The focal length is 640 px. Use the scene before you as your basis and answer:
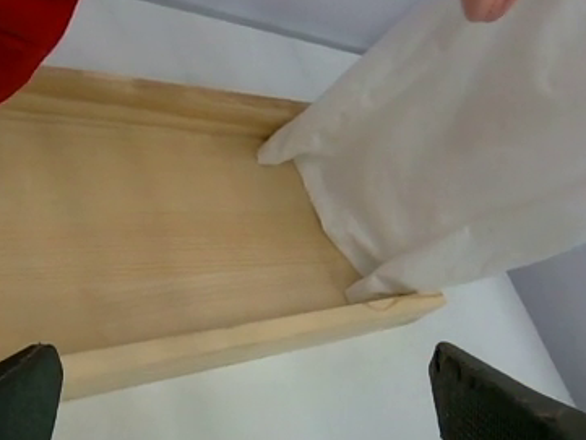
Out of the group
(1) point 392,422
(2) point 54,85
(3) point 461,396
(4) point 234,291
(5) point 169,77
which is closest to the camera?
(3) point 461,396

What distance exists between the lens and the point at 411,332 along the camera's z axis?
2.185ft

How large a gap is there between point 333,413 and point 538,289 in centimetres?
46.8

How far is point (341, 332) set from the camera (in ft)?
1.804

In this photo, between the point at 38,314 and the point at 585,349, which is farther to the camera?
the point at 585,349

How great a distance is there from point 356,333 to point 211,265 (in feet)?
0.511

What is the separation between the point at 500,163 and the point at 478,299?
28.4cm

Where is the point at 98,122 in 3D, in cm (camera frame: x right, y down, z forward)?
(-16.1, -8.0, 52.1)

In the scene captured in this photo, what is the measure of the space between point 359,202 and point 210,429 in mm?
284

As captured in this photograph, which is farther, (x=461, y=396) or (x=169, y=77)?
(x=169, y=77)

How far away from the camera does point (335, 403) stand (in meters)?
0.542

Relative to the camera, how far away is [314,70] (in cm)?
82.4

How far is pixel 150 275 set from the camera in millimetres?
481

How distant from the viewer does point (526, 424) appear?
0.099 m

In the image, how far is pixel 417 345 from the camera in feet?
2.172

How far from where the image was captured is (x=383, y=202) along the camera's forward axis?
0.621 metres

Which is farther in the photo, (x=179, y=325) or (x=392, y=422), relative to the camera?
(x=392, y=422)

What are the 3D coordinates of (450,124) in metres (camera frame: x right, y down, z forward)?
(0.136, -0.082, 0.576)

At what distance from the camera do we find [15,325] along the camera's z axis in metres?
0.388

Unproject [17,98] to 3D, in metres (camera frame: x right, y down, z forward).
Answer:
(-0.202, -0.089, 0.457)

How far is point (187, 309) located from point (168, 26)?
0.332 m

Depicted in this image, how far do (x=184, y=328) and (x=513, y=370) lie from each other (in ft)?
1.489

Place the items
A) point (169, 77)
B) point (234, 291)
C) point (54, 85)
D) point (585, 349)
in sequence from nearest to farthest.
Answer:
1. point (54, 85)
2. point (234, 291)
3. point (169, 77)
4. point (585, 349)
